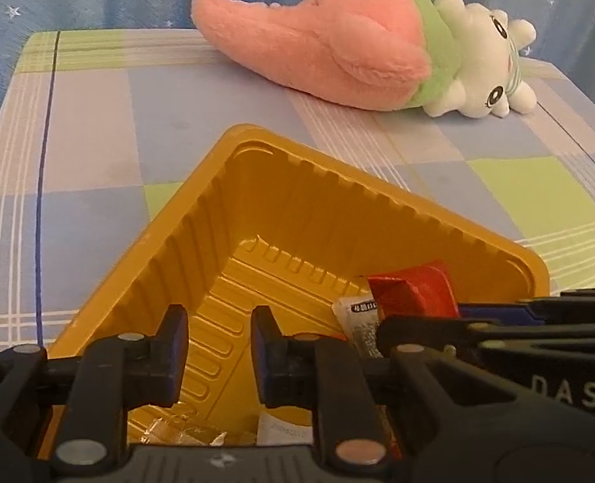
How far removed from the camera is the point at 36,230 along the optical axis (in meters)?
0.274

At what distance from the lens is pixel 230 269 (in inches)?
11.31

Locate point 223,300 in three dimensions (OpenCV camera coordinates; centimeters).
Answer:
(-4.2, 3.4, 27.4)

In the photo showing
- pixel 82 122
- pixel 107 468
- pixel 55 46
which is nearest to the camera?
pixel 107 468

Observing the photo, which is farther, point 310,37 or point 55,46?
point 55,46

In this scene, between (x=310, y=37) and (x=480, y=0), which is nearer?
(x=310, y=37)

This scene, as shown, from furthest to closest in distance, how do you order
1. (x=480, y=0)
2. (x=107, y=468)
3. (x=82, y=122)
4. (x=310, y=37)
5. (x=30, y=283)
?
(x=480, y=0)
(x=310, y=37)
(x=82, y=122)
(x=30, y=283)
(x=107, y=468)

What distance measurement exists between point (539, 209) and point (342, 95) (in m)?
0.216

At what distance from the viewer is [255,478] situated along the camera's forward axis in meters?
0.058

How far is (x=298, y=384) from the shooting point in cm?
10.0

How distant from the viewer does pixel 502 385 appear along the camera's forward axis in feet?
0.269

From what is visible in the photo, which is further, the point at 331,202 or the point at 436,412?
the point at 331,202

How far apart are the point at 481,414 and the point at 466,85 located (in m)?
0.434

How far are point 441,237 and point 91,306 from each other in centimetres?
19.2

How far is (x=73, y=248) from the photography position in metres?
0.273

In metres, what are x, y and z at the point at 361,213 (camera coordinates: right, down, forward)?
(0.037, -0.016, 0.277)

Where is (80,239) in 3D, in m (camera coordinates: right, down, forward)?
(-0.136, 0.000, 0.279)

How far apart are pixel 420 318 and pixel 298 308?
0.114 m

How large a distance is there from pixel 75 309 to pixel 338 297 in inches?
6.16

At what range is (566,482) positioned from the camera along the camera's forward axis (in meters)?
0.053

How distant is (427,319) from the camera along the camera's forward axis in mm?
176

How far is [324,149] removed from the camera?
0.394m

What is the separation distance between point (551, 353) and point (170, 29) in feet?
1.671
